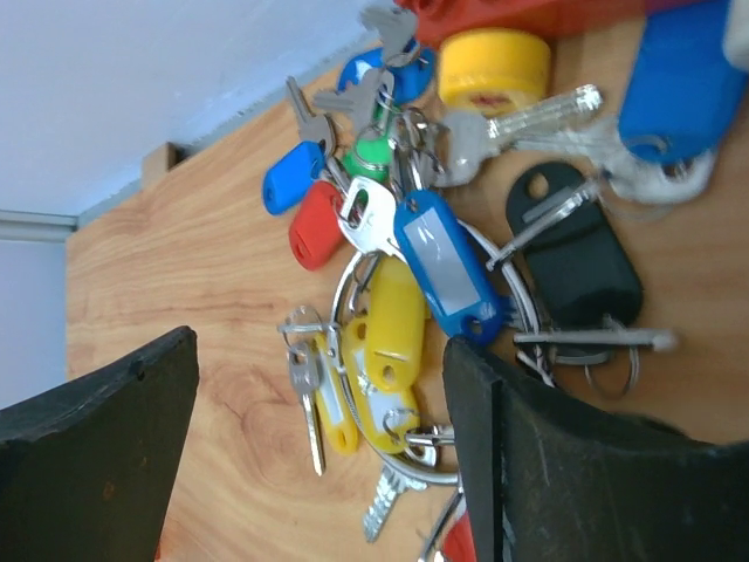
Q1. What lateral offset separates the yellow cylinder at (x=493, y=68) from the gripper's fingertips? A rough figure will do.
A1. right by 0.04m

Q2. How far is the keys at (x=440, y=274) displaced sideways from the gripper fingers? A rough figure will do.
A2. right by 0.03m

Q3. Do you know how far the fingertips are from the black fob at (x=575, y=256)? A rough figure will do.
A3. 0.07m

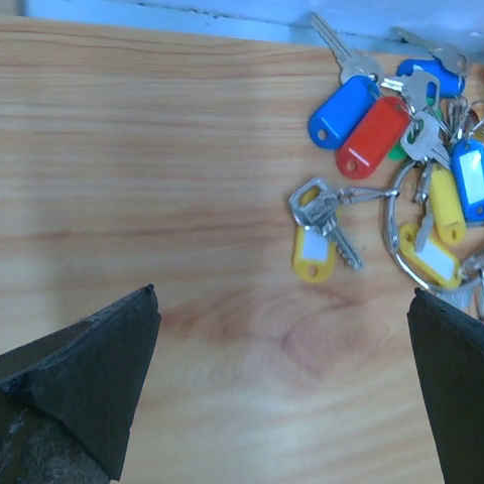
Q4. What lateral offset separates the keys at (x=471, y=182) from the gripper's fingertips? A rough figure will do.
A4. right by 0.11m

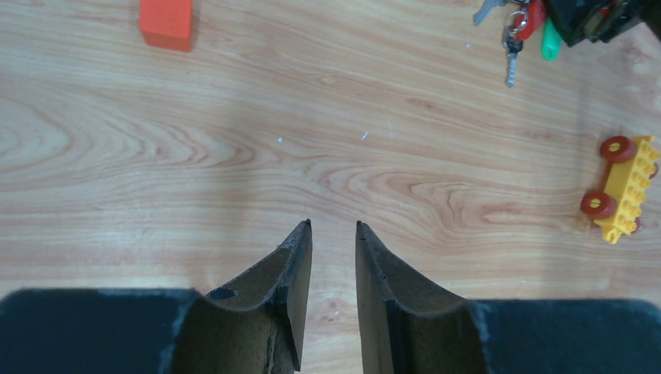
Q5. What lateral offset separates the keys at (x=521, y=34) from the gripper's fingertips? A rough figure will do.
A5. right by 0.17m

